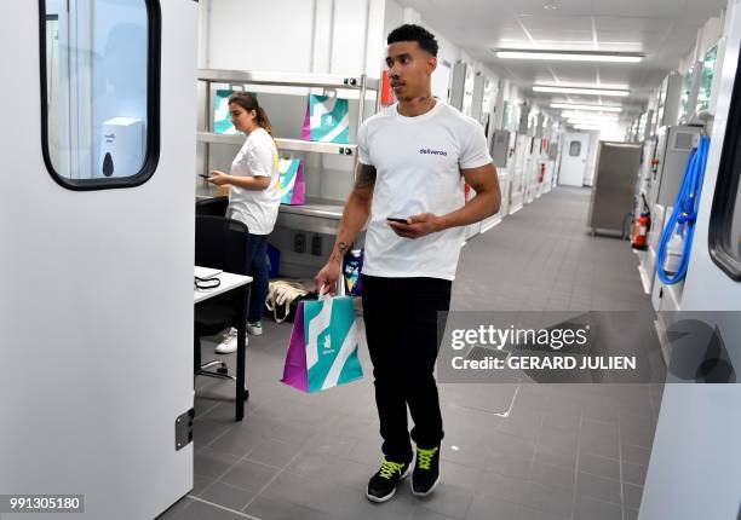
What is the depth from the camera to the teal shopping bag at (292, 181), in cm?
471.9
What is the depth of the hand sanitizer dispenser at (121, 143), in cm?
185.0
